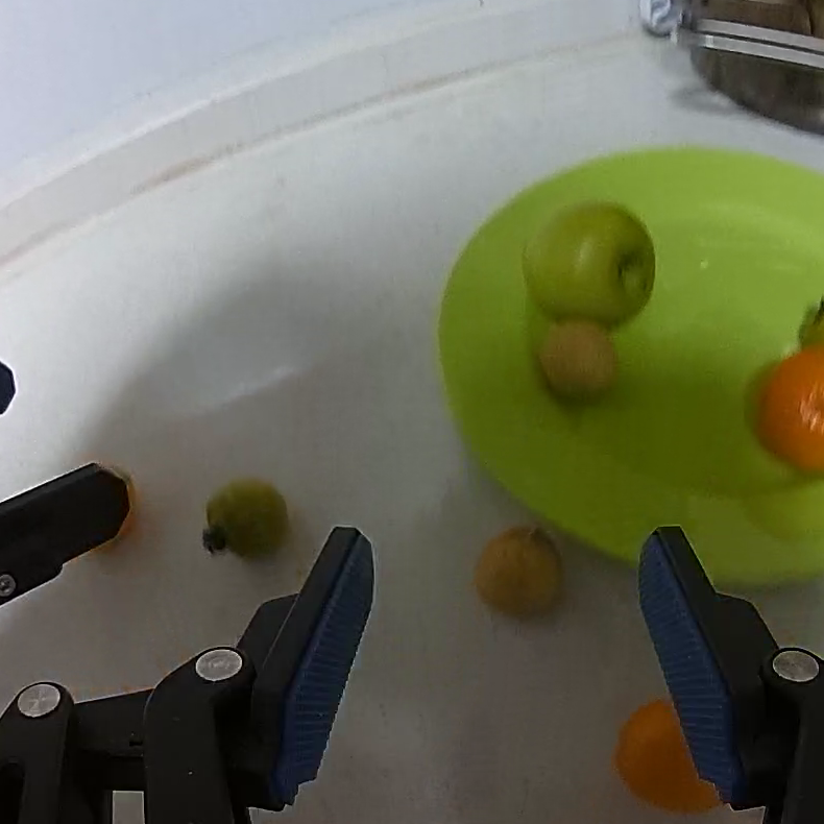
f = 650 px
Input: Which of these is tinier in real life, the small tan fruit located at x=516, y=575 or the orange located at x=818, y=410?
Output: The small tan fruit
Input: Toward which side of the frame must the small tan fruit located at x=516, y=575 be moved to get to the lime green plate located at x=754, y=236? Say left or right.
Output: Right
Input: The small tan fruit located at x=516, y=575 is fixed in place. Closer to the camera or farther from it: which way does the lime green plate located at x=754, y=236 have to go to reach it?
Output: Closer
Input: With an aperture of 9 cm, is the gripper too narrow for the green apple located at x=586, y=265? Return a boolean.
Output: False
